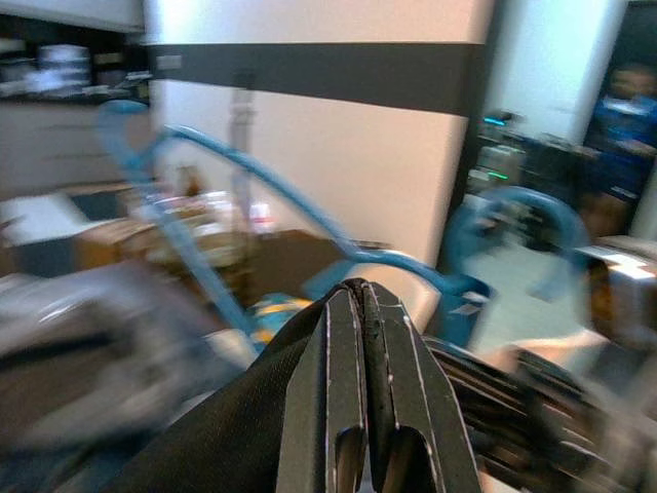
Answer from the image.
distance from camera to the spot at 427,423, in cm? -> 6.4cm from the camera.
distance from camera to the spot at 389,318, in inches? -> Depth: 3.3in.
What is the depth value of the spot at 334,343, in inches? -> The spot at 334,343 sits about 3.0in away.
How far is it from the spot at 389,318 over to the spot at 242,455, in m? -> 0.050m or so.
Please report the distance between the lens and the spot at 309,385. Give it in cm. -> About 7.0cm from the camera.
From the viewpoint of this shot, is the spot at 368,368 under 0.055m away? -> No
